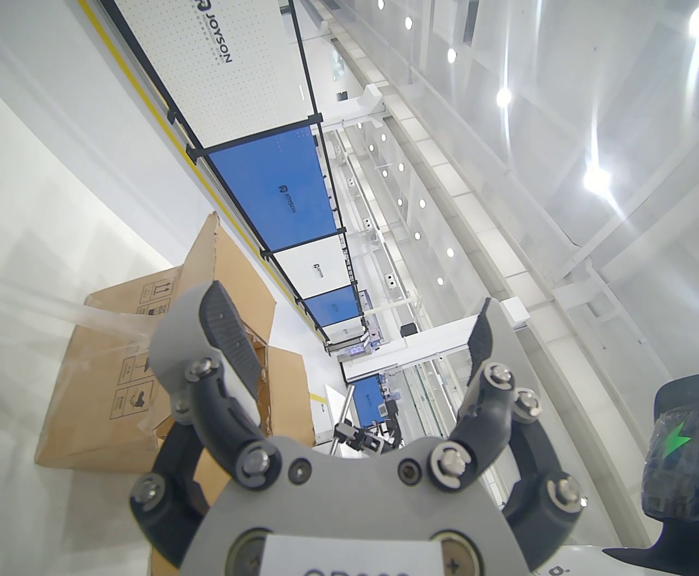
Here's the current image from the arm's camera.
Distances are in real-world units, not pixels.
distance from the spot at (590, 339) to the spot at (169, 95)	587.8 cm
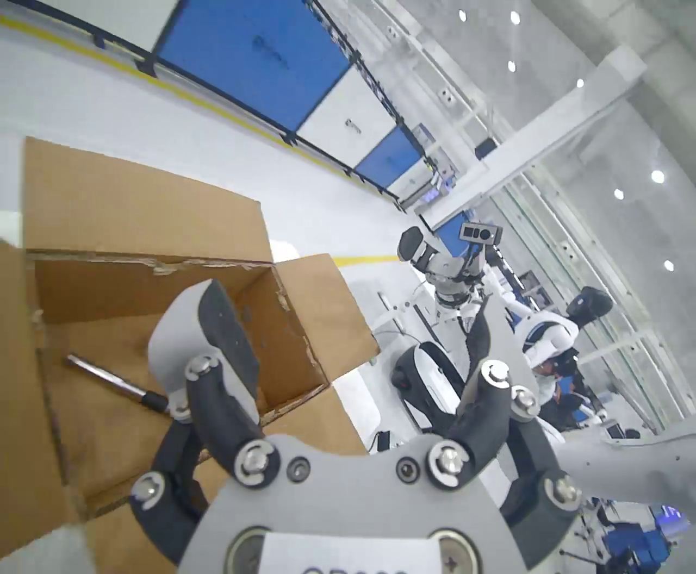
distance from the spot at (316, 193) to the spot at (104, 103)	178.6 cm
